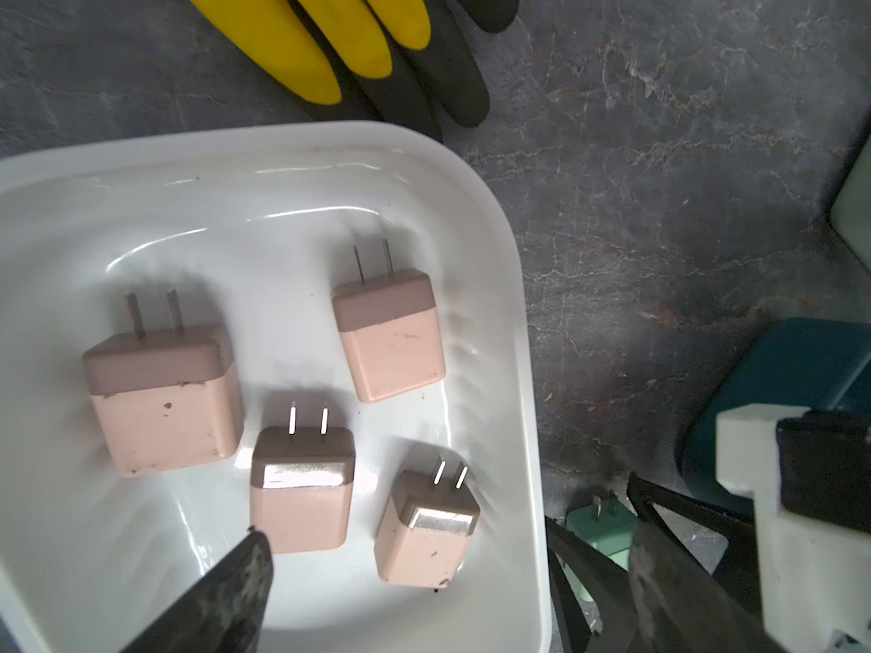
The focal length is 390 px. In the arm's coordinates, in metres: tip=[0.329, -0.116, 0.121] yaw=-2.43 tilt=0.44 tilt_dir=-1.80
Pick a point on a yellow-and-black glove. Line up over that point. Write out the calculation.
Yellow-and-black glove: at (352, 54)
Where the gripper would land: (367, 407)
Offset right in the picture ≈ -0.004 m
Offset up in the picture ≈ 0.133 m
Picture right, in the arm's axes = (cos(yaw), sin(yaw)) = (cos(-2.43), sin(-2.43)) = (-0.757, -0.653)
Picture up, in the arm's axes = (-sin(yaw), cos(yaw)) = (0.653, -0.757)
Move = offset right × picture right + offset up × picture up = -0.004 × (-0.757, -0.653) + 0.133 × (0.653, -0.757) = (0.090, -0.098) m
New position = tip + move = (0.329, -0.116) + (0.090, -0.098) = (0.419, -0.214) m
Length of the move = √(0.090² + (-0.098)²) = 0.133 m
Lined up already (within 0.02 m)? 0.133 ≥ 0.02, so no
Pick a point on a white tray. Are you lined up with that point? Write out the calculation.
White tray: at (235, 215)
Where the gripper would land: (367, 407)
Offset right in the picture ≈ -0.049 m
Offset up in the picture ≈ 0.082 m
Picture right, in the arm's axes = (cos(yaw), sin(yaw)) = (cos(-2.43), sin(-2.43)) = (-0.757, -0.653)
Picture up, in the arm's axes = (-sin(yaw), cos(yaw)) = (0.653, -0.757)
Move = offset right × picture right + offset up × picture up = -0.049 × (-0.757, -0.653) + 0.082 × (0.653, -0.757) = (0.091, -0.030) m
New position = tip + move = (0.329, -0.116) + (0.091, -0.030) = (0.420, -0.146) m
Length of the move = √(0.091² + (-0.030)²) = 0.096 m
Lined up (within 0.02 m)? 0.096 ≥ 0.02, so no
